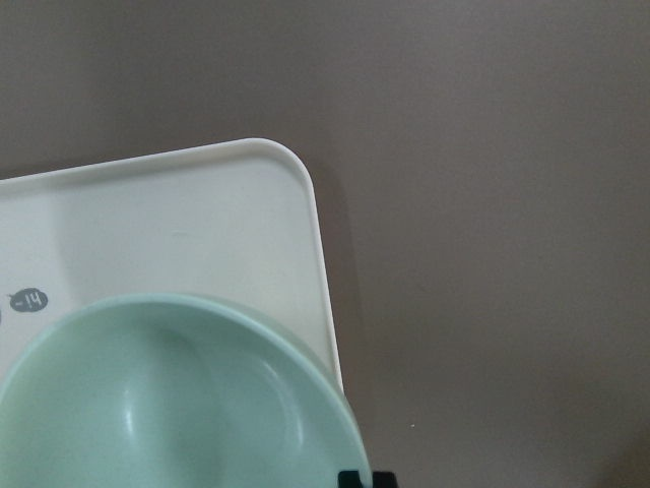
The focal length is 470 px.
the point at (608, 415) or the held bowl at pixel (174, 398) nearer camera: the held bowl at pixel (174, 398)
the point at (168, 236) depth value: 11.6 inches
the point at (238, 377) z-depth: 8.5 inches
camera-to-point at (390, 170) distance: 10.9 inches
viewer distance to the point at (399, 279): 11.2 inches
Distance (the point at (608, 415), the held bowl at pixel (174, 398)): 9.8 inches
